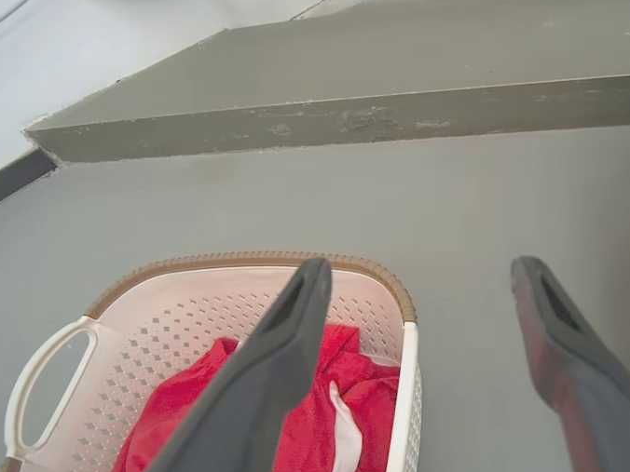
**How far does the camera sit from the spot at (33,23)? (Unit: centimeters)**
73.3 centimetres

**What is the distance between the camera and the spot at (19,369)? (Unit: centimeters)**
60.0 centimetres

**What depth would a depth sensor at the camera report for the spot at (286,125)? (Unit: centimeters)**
65.7 centimetres

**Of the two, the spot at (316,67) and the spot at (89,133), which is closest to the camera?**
The spot at (316,67)

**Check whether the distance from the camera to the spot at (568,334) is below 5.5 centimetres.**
No

